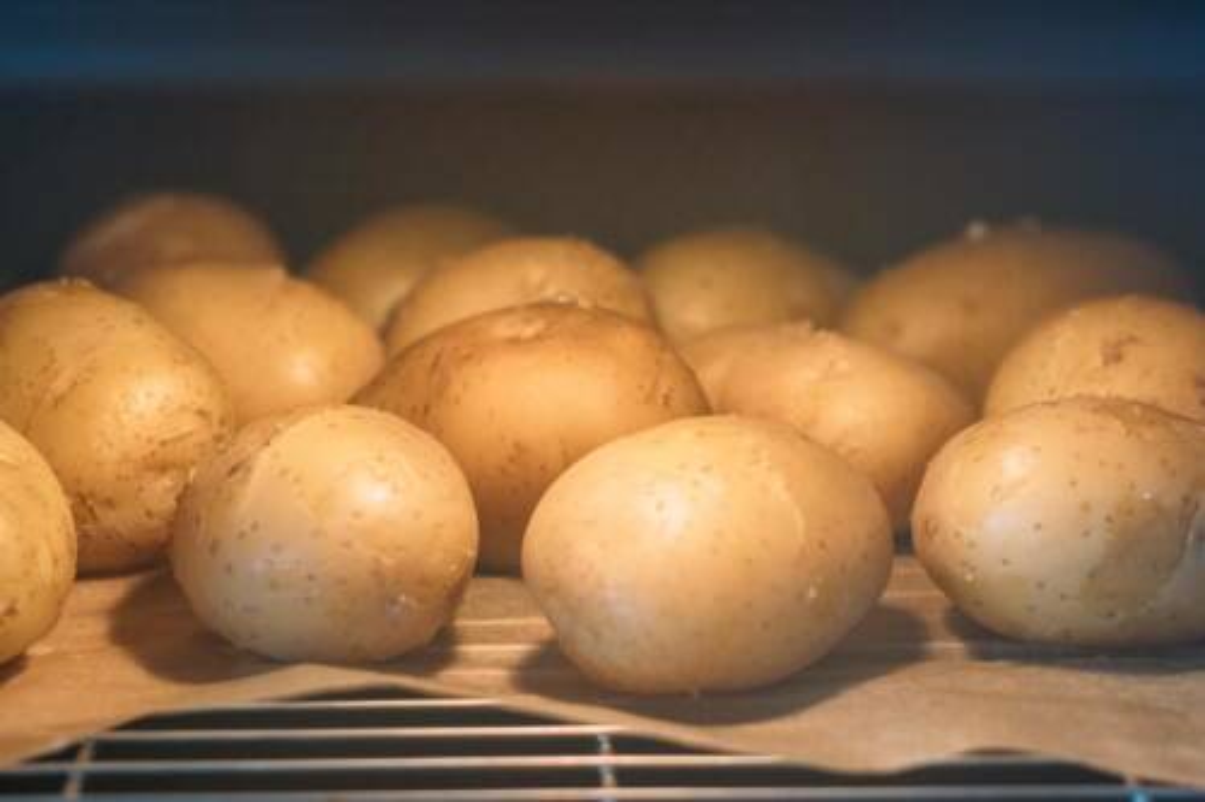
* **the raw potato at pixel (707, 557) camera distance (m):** 0.54
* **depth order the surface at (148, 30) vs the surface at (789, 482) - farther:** surface at (148, 30)
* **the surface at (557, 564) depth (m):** 0.55
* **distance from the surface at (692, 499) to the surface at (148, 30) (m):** 0.23
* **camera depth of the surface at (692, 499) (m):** 0.55
